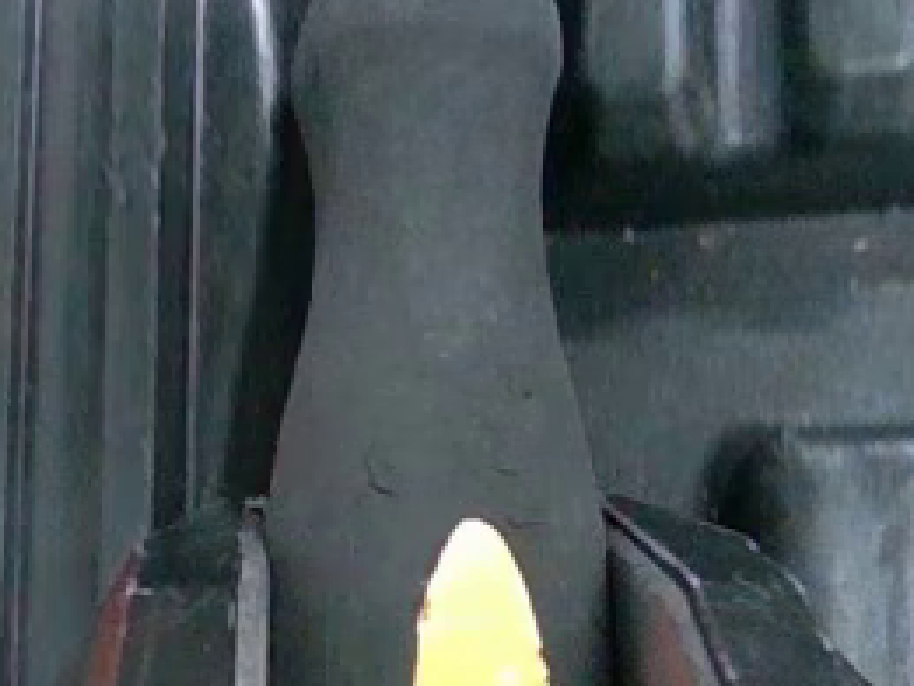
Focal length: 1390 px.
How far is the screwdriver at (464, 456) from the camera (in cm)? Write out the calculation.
Physical span ≈ 1.8 cm
Opposite edges: (278, 456), (590, 456)
Span in pixels = 590 − 278 = 312 px
Depth = focal length × physical span / span in pixels = 1390 × 1.8 / 312 = 8.0 cm
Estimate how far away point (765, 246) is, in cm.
10.3
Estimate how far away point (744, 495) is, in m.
0.097
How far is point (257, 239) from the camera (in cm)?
10.0
